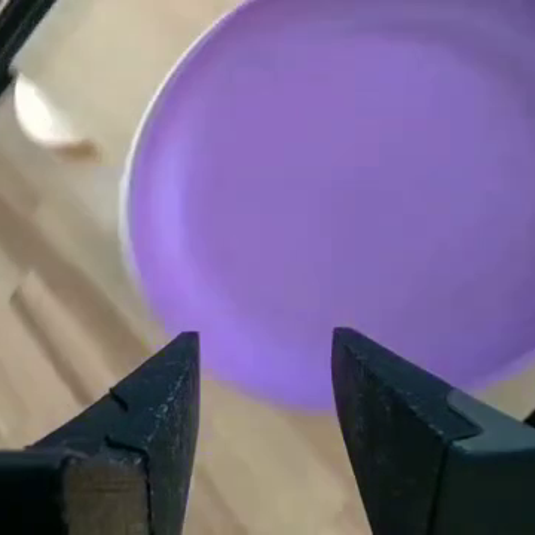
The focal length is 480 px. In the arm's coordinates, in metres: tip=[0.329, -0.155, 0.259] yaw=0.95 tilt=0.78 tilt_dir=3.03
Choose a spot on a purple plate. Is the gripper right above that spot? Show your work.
Purple plate: pixel (399, 185)
Going straight down, the gripper lands at: (401, 395)
Error right in the image: about 0.027 m
Error up in the image: about 0.076 m
Image right, in the arm's axes = (cos(yaw), sin(yaw)) = (cos(0.95), sin(0.95)) = (0.582, 0.813)
Image up, in the arm's axes = (-sin(yaw), cos(yaw)) = (-0.813, 0.582)
Move = error right * image right + error up * image up = 0.027 * (0.582, 0.813) + 0.076 * (-0.813, 0.582) = (-0.046, 0.066) m
New position = tip + move = (0.329, -0.155) + (-0.046, 0.066) = (0.283, -0.089) m
Distance to move = sqrt((-0.046)^2 + 0.066^2) = 0.080 m
Lined up (within 0.02 m)? 0.080 >= 0.02, so no
